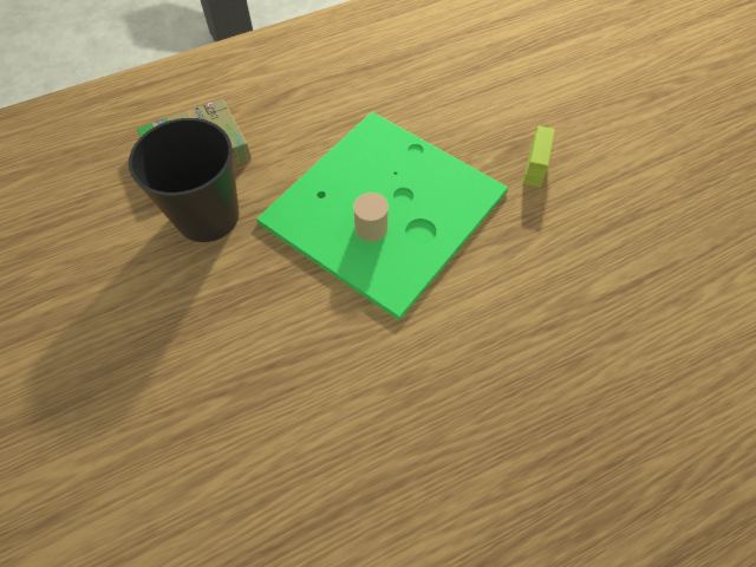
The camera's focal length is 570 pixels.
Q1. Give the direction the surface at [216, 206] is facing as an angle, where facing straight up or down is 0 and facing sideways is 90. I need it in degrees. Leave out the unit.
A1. 81

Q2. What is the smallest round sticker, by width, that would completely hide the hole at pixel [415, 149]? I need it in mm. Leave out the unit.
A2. 16

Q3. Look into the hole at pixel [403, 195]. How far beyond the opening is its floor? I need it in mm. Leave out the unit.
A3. 4

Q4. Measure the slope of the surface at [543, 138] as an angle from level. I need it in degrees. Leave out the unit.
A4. 0

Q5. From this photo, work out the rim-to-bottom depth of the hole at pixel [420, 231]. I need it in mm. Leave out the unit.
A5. 5

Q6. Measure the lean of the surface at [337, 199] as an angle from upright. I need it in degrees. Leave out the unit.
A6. 90

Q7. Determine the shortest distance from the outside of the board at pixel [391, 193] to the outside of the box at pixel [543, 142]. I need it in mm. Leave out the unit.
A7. 20

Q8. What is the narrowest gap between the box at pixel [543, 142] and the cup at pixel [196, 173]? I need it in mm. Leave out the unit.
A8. 283

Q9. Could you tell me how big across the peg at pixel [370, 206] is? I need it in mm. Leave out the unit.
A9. 32

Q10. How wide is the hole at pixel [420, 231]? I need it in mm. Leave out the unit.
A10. 30

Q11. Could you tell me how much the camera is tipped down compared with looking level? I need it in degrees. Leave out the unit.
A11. 60

